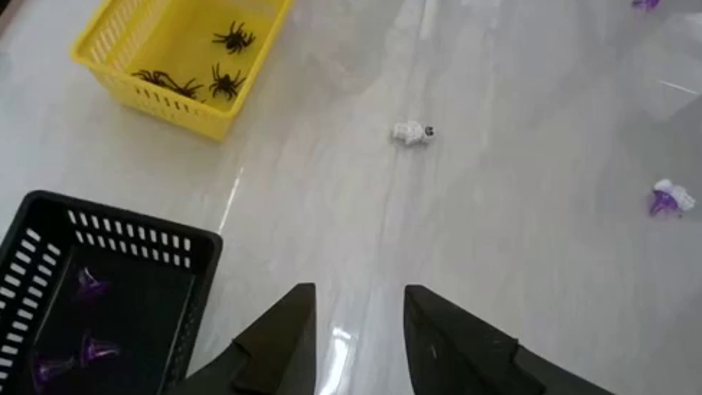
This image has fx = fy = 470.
- Of point (511, 22) and point (423, 121), which one is farther from the camera? Answer in a sentence.
- Seen from the camera, of point (423, 121) and point (511, 22) the further one is point (511, 22).
- Of point (585, 189) and point (260, 130), which one is farther from the camera? Answer in a sentence.
- Seen from the camera, of point (260, 130) and point (585, 189) the further one is point (585, 189).
- Of point (254, 152) and point (627, 104), which one is farther from the camera? Answer in a sentence.
- Seen from the camera, of point (627, 104) and point (254, 152) the further one is point (627, 104).
- please estimate depth for point (614, 54)
Answer in a sentence.
- Point (614, 54) has a depth from the camera of 50.5 centimeters.
- How far from point (423, 121) is point (585, 189)? Answer in a sentence.
- From point (585, 189) to point (423, 121) it is 15.5 centimeters.
- Using depth, how far is point (260, 130) from point (254, 152)? Answer in a sentence.
- Point (254, 152) lies at a distance from point (260, 130) of about 2.0 centimeters.
- From point (511, 22), how far is point (614, 54)? Answer in a sentence.
- Point (511, 22) and point (614, 54) sit about 11.7 centimeters from each other.
